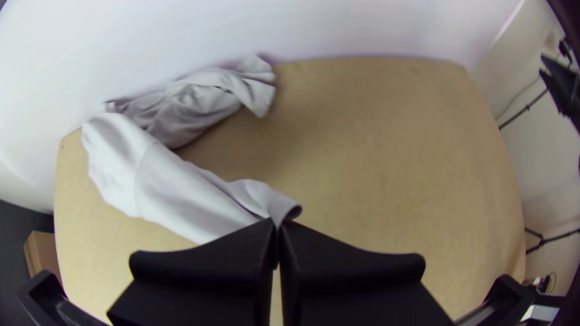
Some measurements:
The spot at pixel [233, 135] — depth?
A: 324 mm B: 568 mm C: 185 mm
Answer:
A: 324 mm
Verify: the spot at pixel [350, 212] has smaller depth from the camera than the spot at pixel [430, 110].
A: Yes B: No
Answer:
A: Yes
Distance of the spot at pixel [350, 212] relative to the spot at pixel [233, 135]?
A: 313 mm B: 214 mm
Answer:
B: 214 mm
Looking at this photo, what's the depth of the spot at pixel [118, 246]?
A: 116 mm B: 244 mm C: 55 mm
Answer:
B: 244 mm
